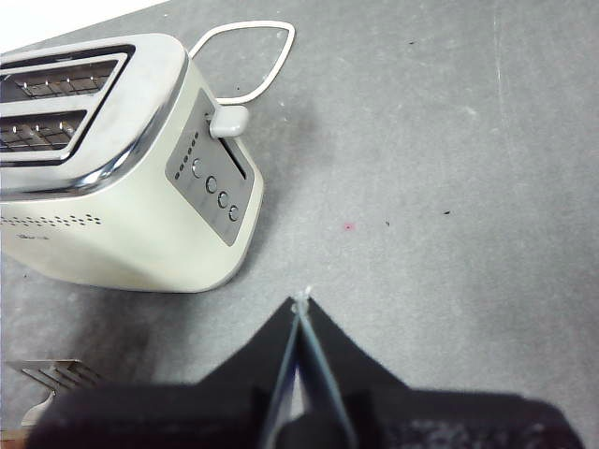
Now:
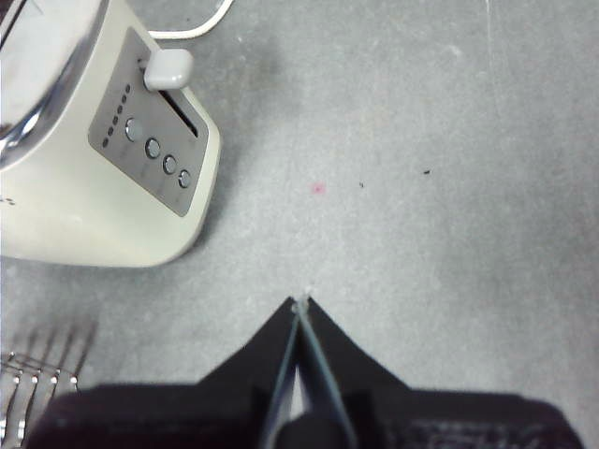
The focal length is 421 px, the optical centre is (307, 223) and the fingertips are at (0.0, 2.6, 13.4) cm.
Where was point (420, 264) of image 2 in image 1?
[442, 293]
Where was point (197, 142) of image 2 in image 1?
[245, 183]
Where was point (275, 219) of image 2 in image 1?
[310, 252]
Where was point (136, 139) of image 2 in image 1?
[199, 176]
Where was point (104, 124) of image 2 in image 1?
[177, 162]
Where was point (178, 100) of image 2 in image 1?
[232, 147]
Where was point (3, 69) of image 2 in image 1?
[106, 115]
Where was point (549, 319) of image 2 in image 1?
[564, 343]
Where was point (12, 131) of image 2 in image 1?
[107, 164]
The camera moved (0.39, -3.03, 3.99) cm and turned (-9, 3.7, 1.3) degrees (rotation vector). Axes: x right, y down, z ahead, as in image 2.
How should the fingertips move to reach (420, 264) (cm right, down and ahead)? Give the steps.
Match in image 1: (442, 293)
Lens distortion: small
Corrected for the turn = (442, 293) rotated by (9, -3.7, -1.3) degrees = (412, 223)
Disparity in y = 223 − 264 = -41 px
Pixels from centre = 223 − 223 = 0 px
Depth = (focal length × move down − pixels from centre × move ahead) ÷ disparity = (421 × (-3.03) − 0 × 3.99) ÷ (-41) = (-1275.63 − 0) ÷ (-41) = -1275.63 ÷ (-41) = 31.1 cm
Right of the camera = (x − centre x) × depth ÷ focal length = (420 − 307) × 31.1 ÷ 421 = 8.3 cm
Down from the camera = (y − centre y) × depth ÷ focal length = (264 − 223) × 31.1 ÷ 421 = 3.0 cm
From the fingertips = (right, down, depth) − fingertips = (8.3, 3.0, 31.1) − (0.0, 2.6, 13.4) = (8.3, 0.4, 17.7) cm
If I closed now, would that point be between the fingertips? no
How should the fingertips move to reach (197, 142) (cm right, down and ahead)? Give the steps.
Match in image 1: (245, 183)
Lens distortion: small
Corrected for the turn = (245, 183) rotated by (9, -3.7, -1.3) degrees = (213, 116)
Disparity in y = 116 − 142 = -26 px
Pixels from centre = 116 − 223 = -107 px
Depth = (focal length × move down − pixels from centre × move ahead) ÷ disparity = (421 × (-3.03) − (-107) × 3.99) ÷ (-26) = (-1275.63 − (-426.93)) ÷ (-26) = -848.7 ÷ (-26) = 32.6 cm
Right of the camera = (x − centre x) × depth ÷ focal length = (197 − 307) × 32.6 ÷ 421 = -8.5 cm
Down from the camera = (y − centre y) × depth ÷ focal length = (142 − 223) × 32.6 ÷ 421 = -6.3 cm
From the fingertips = (right, down, depth) − fingertips = (-8.5, -6.3, 32.6) − (0.0, 2.6, 13.4) = (-8.5, -8.9, 19.2) cm
If I closed now, would that point be between the fingertips? no
